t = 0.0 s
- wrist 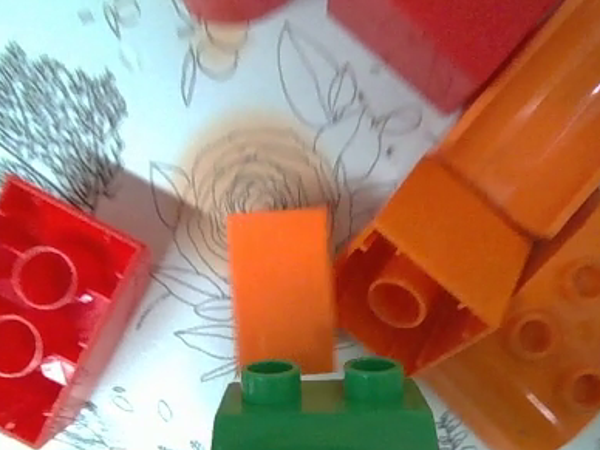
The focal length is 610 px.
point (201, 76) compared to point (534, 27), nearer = point (534, 27)
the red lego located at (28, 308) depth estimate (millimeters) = 130
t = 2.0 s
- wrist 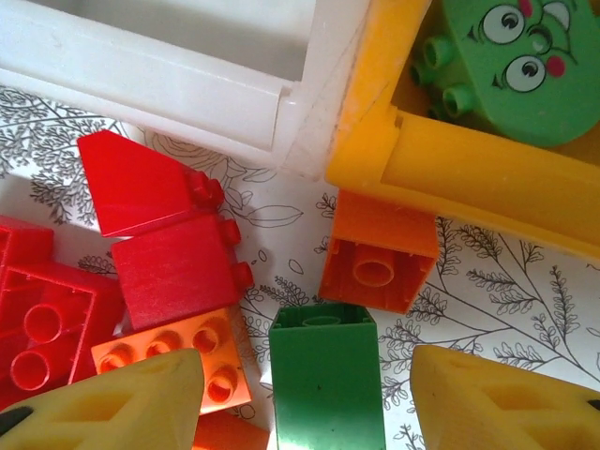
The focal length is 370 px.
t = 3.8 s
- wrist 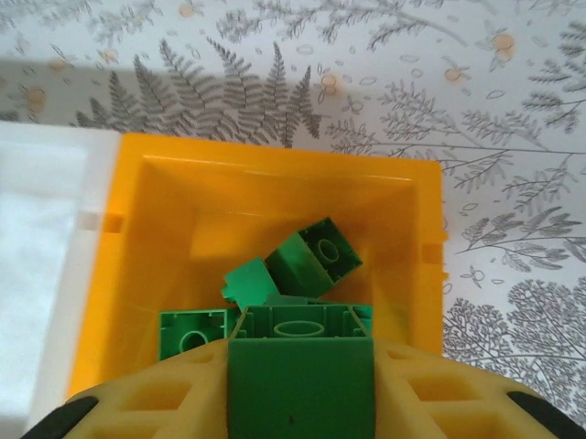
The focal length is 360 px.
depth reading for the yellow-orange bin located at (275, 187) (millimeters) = 145
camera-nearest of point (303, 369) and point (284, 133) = point (303, 369)
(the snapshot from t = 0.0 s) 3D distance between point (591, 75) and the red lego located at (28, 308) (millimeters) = 127
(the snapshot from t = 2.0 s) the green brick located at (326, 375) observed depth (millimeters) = 105
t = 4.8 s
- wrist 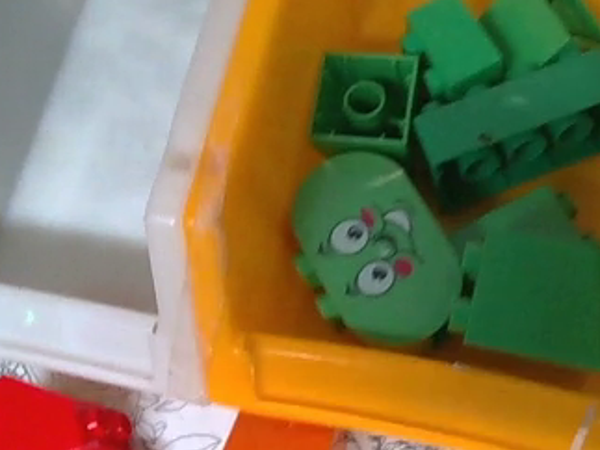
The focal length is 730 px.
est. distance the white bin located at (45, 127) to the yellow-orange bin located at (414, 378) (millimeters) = 184
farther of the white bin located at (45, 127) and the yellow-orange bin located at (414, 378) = white bin
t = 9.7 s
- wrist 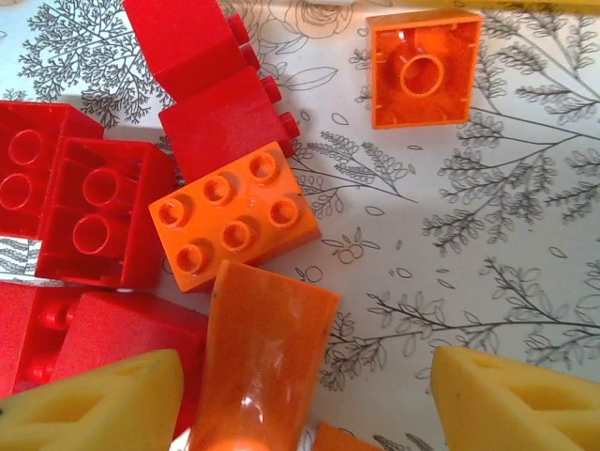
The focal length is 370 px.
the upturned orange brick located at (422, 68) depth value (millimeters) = 116
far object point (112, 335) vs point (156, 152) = point (156, 152)
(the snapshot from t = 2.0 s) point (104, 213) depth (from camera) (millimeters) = 109
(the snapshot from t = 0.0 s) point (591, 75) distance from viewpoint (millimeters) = 121
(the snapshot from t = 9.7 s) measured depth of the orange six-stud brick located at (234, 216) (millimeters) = 114
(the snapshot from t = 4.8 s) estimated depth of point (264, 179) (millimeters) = 201
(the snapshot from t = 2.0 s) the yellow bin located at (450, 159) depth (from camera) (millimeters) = 93
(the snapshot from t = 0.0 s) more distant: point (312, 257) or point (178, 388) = point (178, 388)
